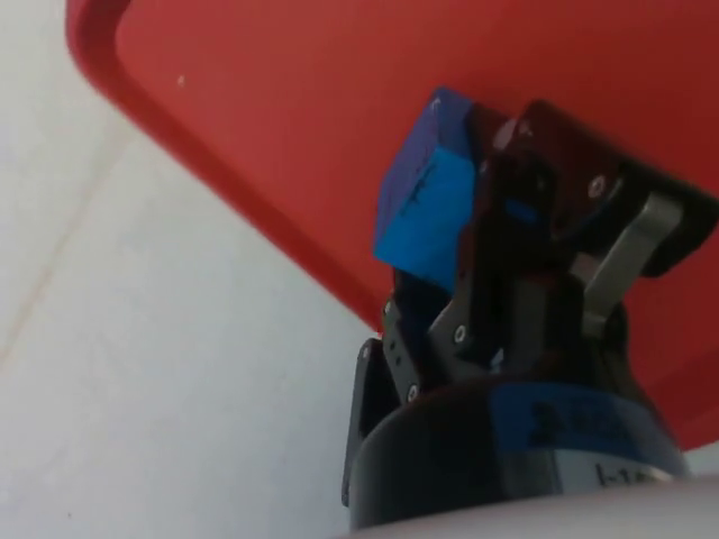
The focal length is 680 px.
- the surface at column 39, row 268 z distance from camera: 397 mm
- the surface at column 187, row 262 observed depth: 379 mm
- nearest pick (the surface at column 319, row 137, the surface at column 20, row 352): the surface at column 319, row 137
- the surface at column 689, row 158 camera distance: 306 mm
